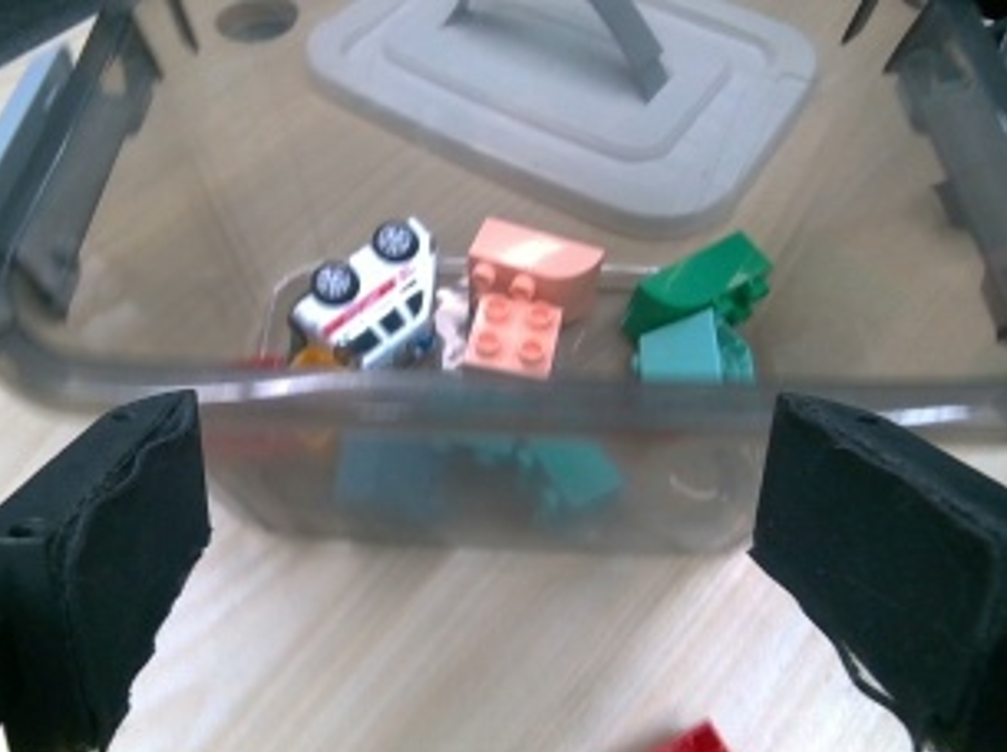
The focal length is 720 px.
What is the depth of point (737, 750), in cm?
21.5
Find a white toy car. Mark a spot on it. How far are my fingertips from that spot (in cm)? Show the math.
Where the fingertips would meet: pixel (480, 443), depth ≈ 11.4 cm
White toy car: pixel (364, 314), depth ≈ 25.5 cm
Ahead = object depth - fingertip depth = 25.5 - 11.4 = 14.1 cm
Right of the fingertips ≈ -2.9 cm
Down from the fingertips ≈ -3.6 cm
Straight-line distance = √(ahead² + right² + down²) = √(14.1² + (-2.9)² + (-3.6)²) = 14.8 cm
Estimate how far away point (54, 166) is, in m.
0.177
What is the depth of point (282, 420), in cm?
13.8
